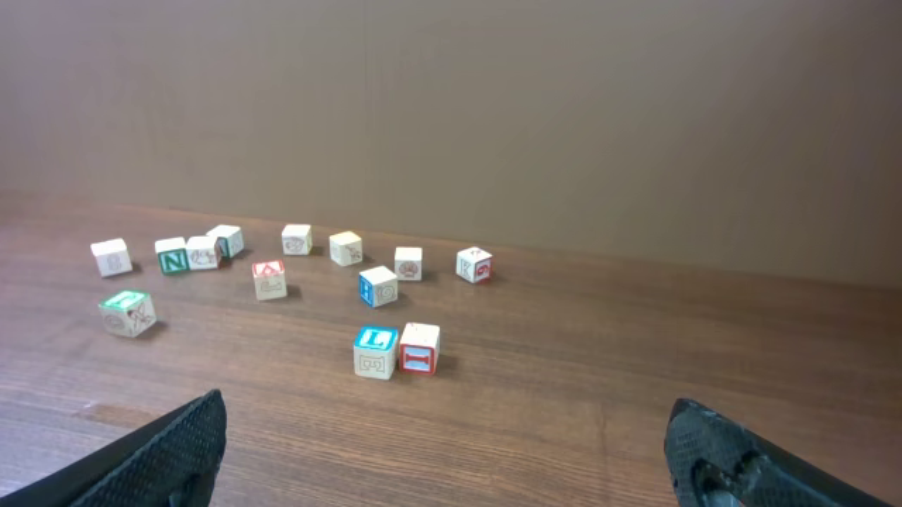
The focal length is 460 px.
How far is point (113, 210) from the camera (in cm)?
67.9
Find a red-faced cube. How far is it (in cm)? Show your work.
Pixel: (417, 358)
Endpoints: (416, 371), (422, 324)
Size in the image = √((422 − 416)² + (371 − 324)²) = 47 px
Real size ≈ 4.0 cm
Depth = focal length × real size / size in the image = 460 × 4.0 / 47 = 39.1 cm
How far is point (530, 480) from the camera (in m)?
0.298
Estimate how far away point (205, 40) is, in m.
0.580
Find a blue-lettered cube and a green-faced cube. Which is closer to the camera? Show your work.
Blue-lettered cube: at (377, 338), depth ≈ 37.8 cm
Green-faced cube: at (171, 247), depth ≈ 51.5 cm
Depths: 37.8 < 51.5
Answer: blue-lettered cube
